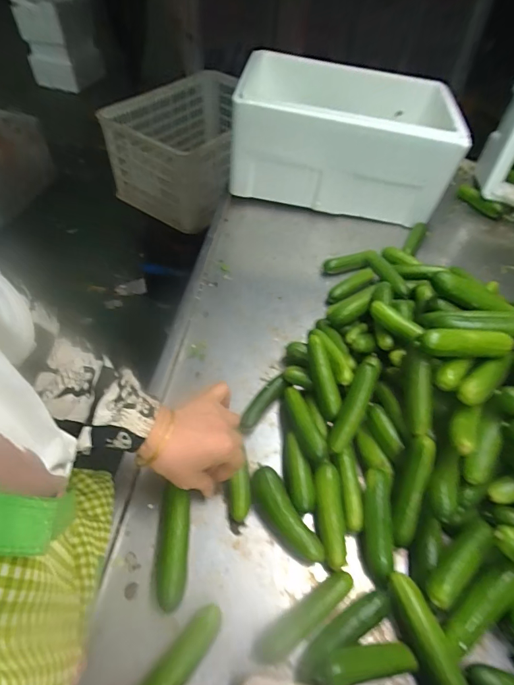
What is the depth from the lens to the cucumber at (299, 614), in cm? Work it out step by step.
Opposite edges: (257, 662), (350, 575)
Physical span across the line of sight ≈ 13.2 cm
Span in the image = sqrt((350 - 257)^2 + (662 - 575)^2) = 127 px
Focal length ≈ 380 px
Depth = focal length * physical span / span in the image = 380 * 13.2 / 127 = 39.5 cm
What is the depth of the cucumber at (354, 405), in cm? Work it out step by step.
Opposite edges: (375, 357), (334, 454)
Physical span across the line of sight ≈ 14.0 cm
Span in the image = sqrt((375 - 334)^2 + (454 - 357)^2) = 105 px
Depth = focal length * physical span / span in the image = 380 * 14.0 / 105 = 50.7 cm
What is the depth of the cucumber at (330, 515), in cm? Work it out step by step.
Opposite edges: (323, 463), (336, 571)
Physical span across the line of sight ≈ 12.8 cm
Span in the image = sqrt((336 - 323)^2 + (571 - 463)^2) = 109 px
Depth = focal length * physical span / span in the image = 380 * 12.8 / 109 = 44.6 cm
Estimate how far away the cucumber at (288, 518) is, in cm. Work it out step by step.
Opposite edges: (254, 471), (312, 564)
Physical span across the line of sight ≈ 12.9 cm
Span in the image = sqrt((312 - 254)^2 + (564 - 471)^2) = 110 px
Depth = focal length * physical span / span in the image = 380 * 12.9 / 110 = 44.6 cm
